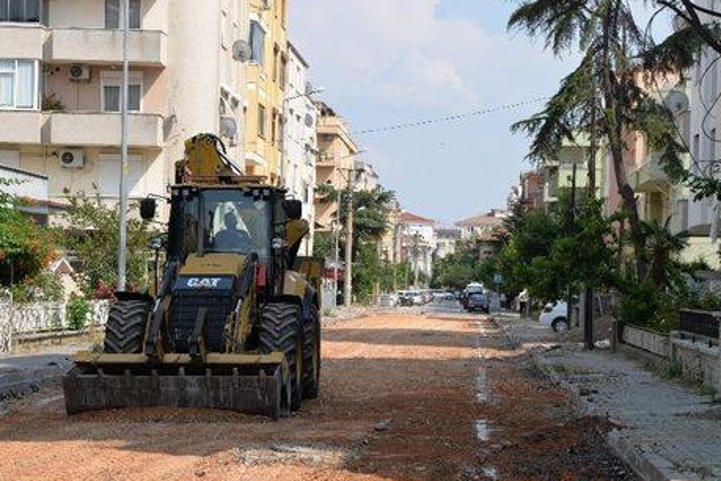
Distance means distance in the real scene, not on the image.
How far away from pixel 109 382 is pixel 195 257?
2258 millimetres

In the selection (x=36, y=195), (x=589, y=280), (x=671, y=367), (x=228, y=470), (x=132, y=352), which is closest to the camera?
(x=228, y=470)

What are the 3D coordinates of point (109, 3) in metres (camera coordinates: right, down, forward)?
(-9.15, -8.61, 48.55)

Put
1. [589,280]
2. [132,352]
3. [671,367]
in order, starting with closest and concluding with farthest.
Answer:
1. [132,352]
2. [671,367]
3. [589,280]

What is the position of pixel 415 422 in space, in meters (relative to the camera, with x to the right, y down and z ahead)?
(0.67, 2.22, 16.41)

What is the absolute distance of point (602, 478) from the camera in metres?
12.0

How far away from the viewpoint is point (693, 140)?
4648cm

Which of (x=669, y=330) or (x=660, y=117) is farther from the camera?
(x=660, y=117)

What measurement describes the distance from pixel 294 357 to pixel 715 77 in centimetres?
2972

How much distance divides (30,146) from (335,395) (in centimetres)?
3039

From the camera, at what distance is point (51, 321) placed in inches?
1288

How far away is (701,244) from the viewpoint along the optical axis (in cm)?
5449

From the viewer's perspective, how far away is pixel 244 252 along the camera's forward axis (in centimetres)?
1775

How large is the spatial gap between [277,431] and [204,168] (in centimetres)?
586

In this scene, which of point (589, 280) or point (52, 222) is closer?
point (589, 280)

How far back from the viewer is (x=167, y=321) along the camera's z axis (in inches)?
630

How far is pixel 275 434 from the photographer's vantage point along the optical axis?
1429 centimetres

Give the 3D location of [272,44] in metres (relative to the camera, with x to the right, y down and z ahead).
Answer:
(-4.08, -9.08, 61.99)

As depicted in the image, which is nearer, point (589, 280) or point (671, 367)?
point (671, 367)

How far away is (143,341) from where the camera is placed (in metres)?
16.3

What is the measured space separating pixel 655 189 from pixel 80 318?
1256 inches

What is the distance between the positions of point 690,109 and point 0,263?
29.1 m

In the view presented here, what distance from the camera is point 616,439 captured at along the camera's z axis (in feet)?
45.8
